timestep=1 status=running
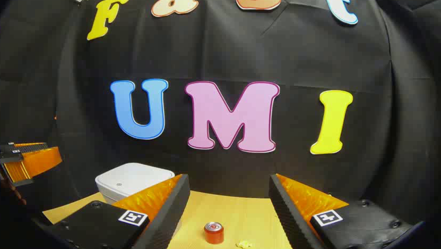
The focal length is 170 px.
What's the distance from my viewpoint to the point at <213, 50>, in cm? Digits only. 65.1
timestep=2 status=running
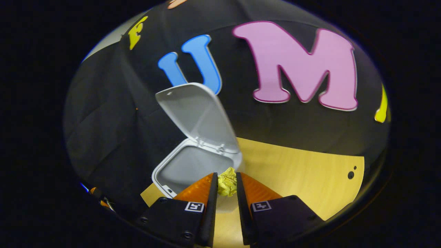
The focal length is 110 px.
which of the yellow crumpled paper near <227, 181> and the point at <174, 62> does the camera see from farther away point at <174, 62>
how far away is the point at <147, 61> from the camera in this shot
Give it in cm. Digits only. 38.1
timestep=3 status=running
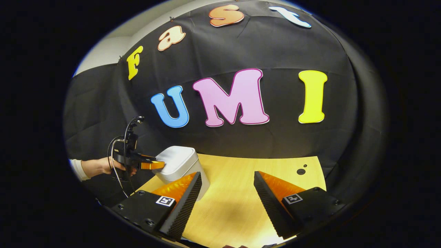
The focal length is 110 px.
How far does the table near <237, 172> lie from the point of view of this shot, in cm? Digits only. 62.8
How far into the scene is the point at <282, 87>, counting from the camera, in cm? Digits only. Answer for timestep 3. 41.6
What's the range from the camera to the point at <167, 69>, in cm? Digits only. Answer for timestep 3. 56.5
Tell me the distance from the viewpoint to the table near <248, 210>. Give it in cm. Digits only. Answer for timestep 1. 67.2
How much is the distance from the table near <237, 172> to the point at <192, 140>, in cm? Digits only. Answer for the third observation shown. 41.7
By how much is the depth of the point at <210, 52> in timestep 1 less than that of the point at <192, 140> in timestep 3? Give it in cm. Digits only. 15.4
